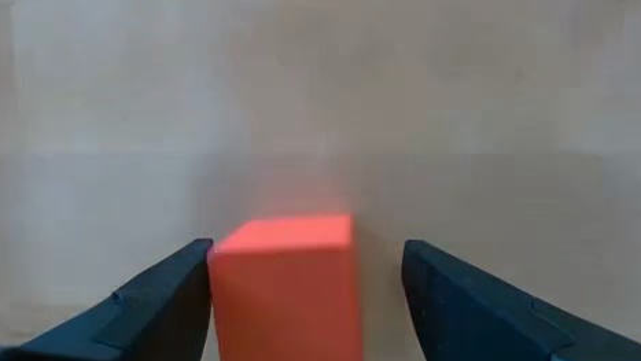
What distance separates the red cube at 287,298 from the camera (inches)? 3.6
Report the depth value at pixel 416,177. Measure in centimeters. 11.7
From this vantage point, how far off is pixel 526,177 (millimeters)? 114
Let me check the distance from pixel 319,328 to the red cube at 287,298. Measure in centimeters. 0.9
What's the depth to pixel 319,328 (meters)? 0.092
